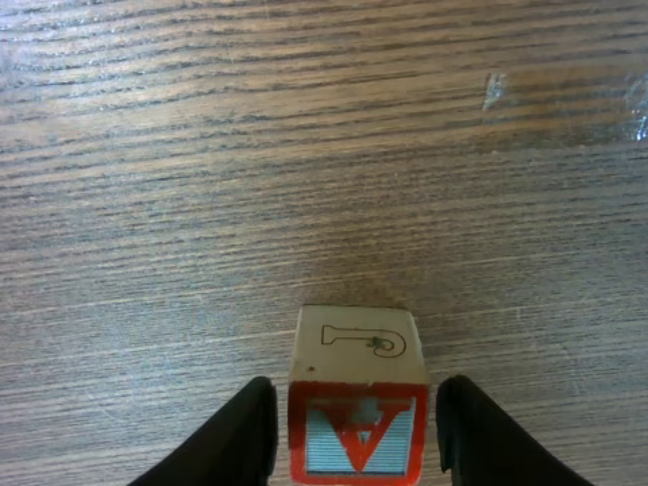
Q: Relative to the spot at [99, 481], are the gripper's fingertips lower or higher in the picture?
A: higher
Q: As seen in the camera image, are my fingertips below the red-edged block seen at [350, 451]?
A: no
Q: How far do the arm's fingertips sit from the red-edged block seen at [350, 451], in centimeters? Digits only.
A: 1.1
